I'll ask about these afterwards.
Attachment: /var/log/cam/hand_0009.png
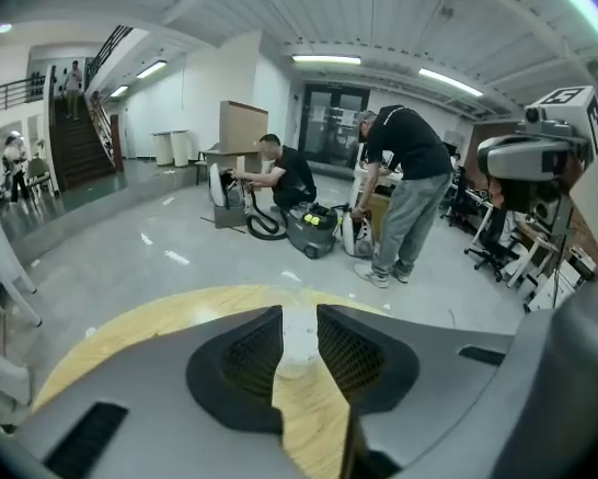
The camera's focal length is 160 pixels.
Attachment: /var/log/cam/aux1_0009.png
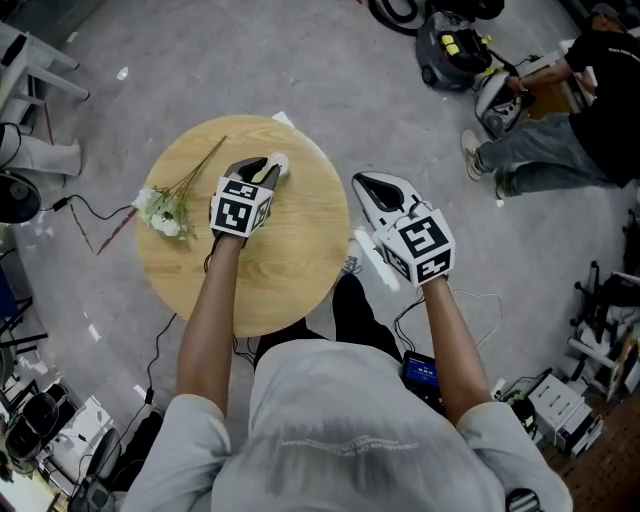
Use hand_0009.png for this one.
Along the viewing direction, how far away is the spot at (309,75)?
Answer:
I'd say 312cm.
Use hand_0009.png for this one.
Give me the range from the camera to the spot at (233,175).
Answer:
It's 151cm away.
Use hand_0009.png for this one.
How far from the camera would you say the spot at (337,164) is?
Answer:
Estimated at 483cm.
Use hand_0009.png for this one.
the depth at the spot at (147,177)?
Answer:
It's roughly 213cm from the lens.
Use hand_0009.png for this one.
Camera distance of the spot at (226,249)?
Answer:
The spot at (226,249) sits about 145cm away.
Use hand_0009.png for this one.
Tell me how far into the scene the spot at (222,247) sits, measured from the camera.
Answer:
Maybe 147cm.
